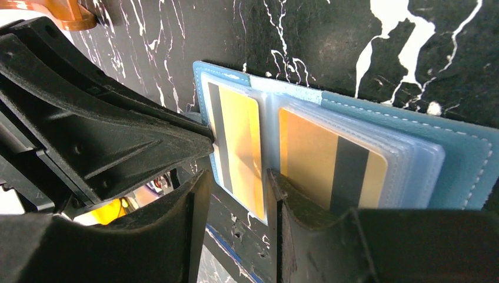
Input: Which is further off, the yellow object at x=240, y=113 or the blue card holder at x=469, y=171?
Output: yellow object
